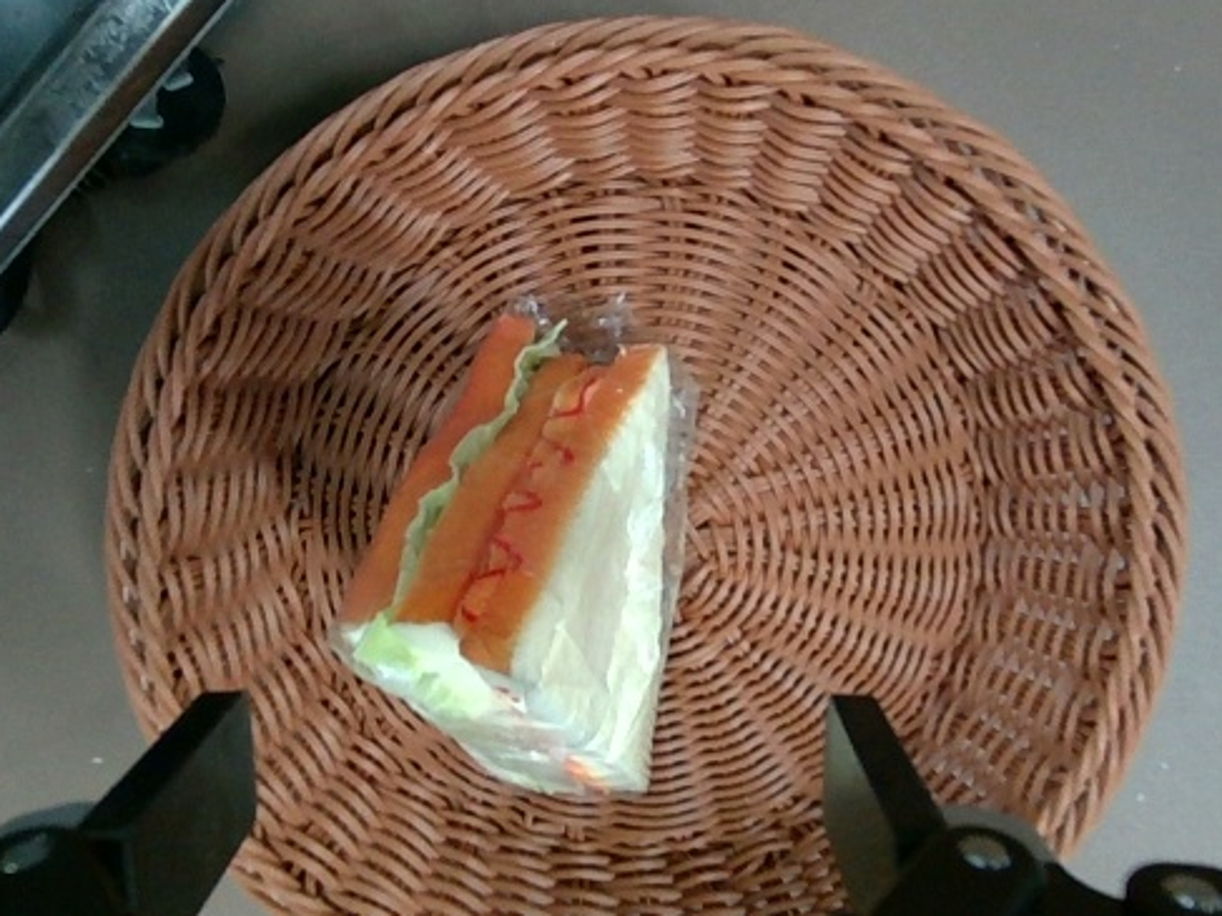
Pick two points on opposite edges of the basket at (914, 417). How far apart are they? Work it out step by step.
True size ≈ 28.9 cm
Opposite edges: (109, 504), (1185, 504)
Size in pixels = 1185 - 109 = 1076 px
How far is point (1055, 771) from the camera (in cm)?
27.7
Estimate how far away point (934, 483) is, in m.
0.299
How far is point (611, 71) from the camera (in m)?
0.246
